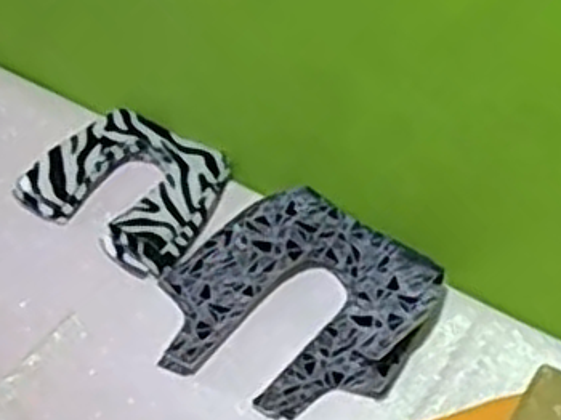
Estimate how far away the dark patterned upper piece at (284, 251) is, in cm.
79.5
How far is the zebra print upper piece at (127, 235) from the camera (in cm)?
88.4
